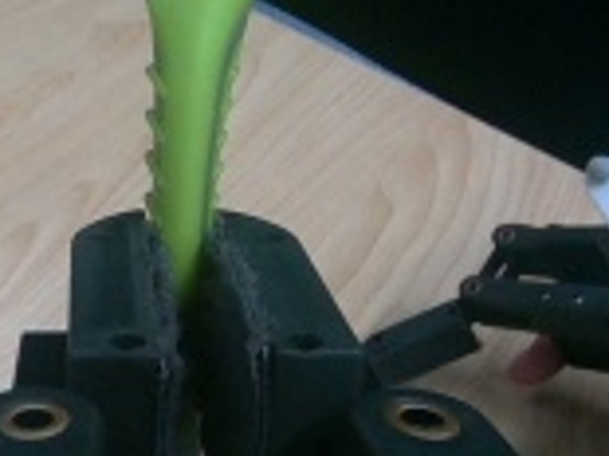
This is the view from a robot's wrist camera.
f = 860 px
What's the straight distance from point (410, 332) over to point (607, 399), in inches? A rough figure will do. 4 in
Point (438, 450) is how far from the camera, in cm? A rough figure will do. 7 cm
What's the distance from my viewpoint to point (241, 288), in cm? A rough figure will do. 9 cm
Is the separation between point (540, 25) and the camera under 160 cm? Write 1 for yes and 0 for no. 1
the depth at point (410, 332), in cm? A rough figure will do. 31 cm
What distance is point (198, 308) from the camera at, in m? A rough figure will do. 0.10 m
